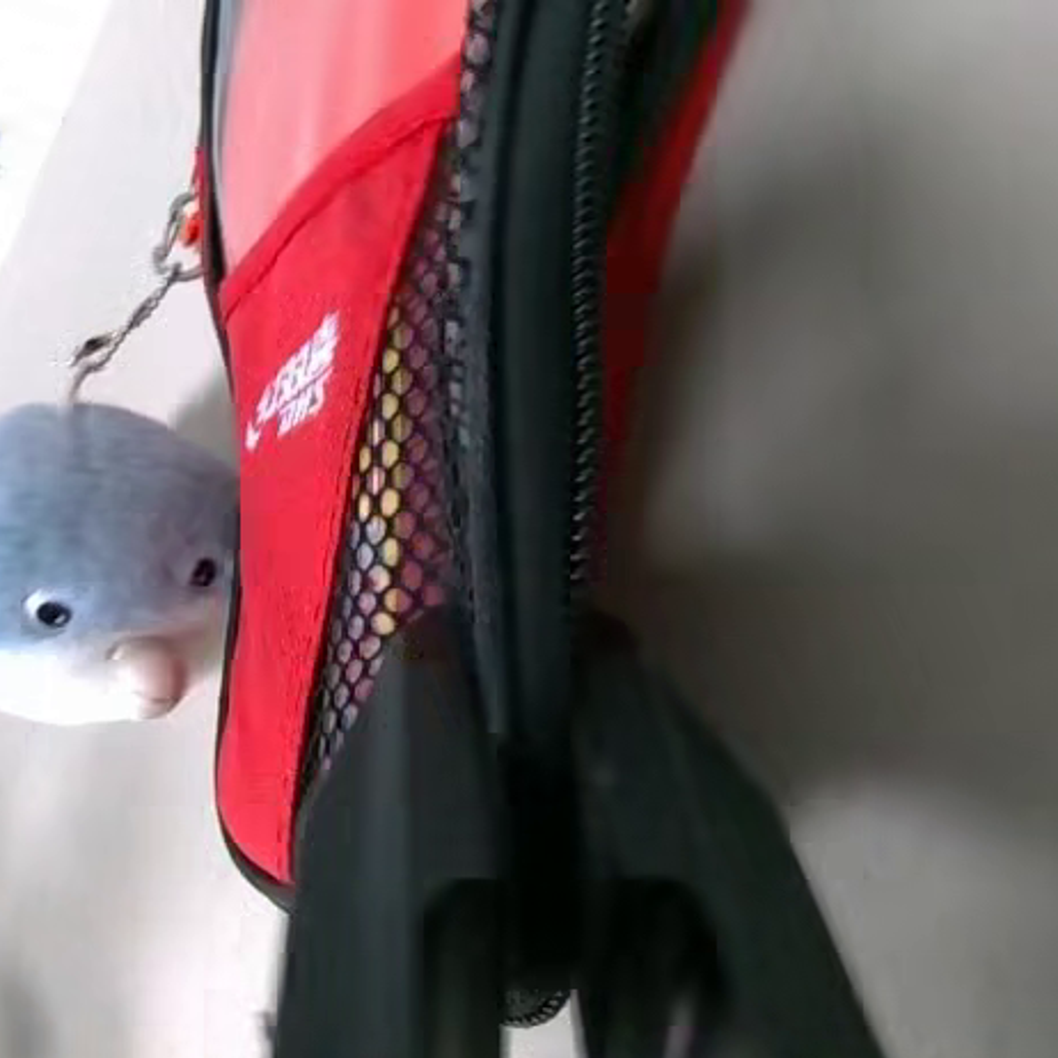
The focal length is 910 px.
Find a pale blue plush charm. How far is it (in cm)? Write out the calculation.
Location: (60, 550)
Edge pixels: (58, 406), (58, 722)
Apparent size = 722 - 406 = 316 px
Real size ≈ 7.2 cm
Distance from the camera = focal length · real size / apparent size = 910 · 7.2 / 316 = 20.7 cm
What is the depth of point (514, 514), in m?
0.072
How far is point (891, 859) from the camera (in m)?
0.092
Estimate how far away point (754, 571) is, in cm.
10.7
